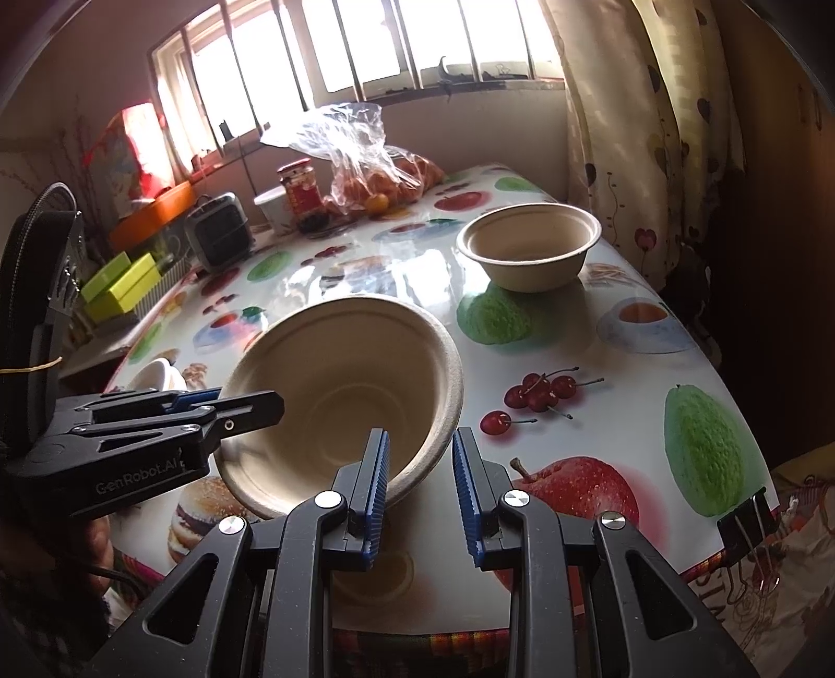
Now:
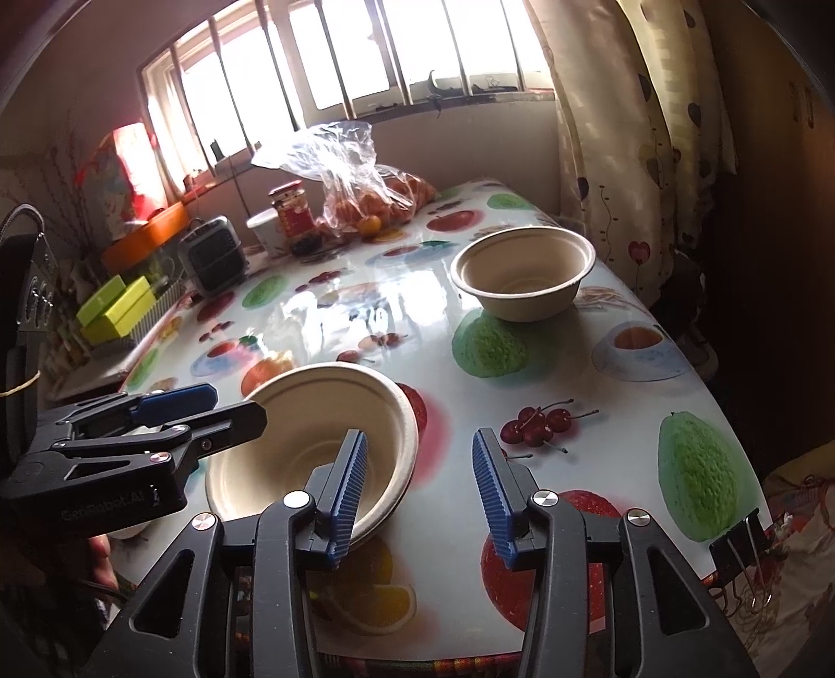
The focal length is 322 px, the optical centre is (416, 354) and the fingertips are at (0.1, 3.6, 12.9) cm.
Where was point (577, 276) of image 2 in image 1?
[583, 247]
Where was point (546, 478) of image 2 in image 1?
[551, 443]
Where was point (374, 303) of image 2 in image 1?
[379, 275]
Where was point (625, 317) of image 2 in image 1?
[630, 293]
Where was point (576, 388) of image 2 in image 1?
[581, 357]
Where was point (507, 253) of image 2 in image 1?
[513, 228]
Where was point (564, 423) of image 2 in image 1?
[569, 390]
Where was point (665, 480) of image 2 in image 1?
[671, 451]
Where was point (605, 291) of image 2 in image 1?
[610, 268]
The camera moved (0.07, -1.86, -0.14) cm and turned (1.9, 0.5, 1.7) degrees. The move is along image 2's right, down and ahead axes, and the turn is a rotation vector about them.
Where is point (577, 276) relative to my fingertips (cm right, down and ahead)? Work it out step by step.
Same point in image 1: (583, 247)
Lens distortion: too large to triangulate
Depth by eye ≈ 21.3 cm
Right of the camera ≈ 12.0 cm
Down from the camera ≈ -5.8 cm
Offset = (right, down, depth) - fingertips = (12.0, -5.8, 21.3) - (0.1, 3.6, 12.9) = (11.9, -9.4, 8.4) cm
Between the fingers? no
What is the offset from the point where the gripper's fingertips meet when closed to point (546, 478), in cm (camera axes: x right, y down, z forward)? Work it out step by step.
Same point in image 1: (551, 443)
Lens distortion: too large to triangulate
Depth by eye ≈ 16.9 cm
Right of the camera ≈ 7.7 cm
Down from the camera ≈ 7.3 cm
Offset = (right, down, depth) - fingertips = (7.7, 7.3, 16.9) - (0.1, 3.6, 12.9) = (7.6, 3.7, 4.0) cm
Between the fingers? no
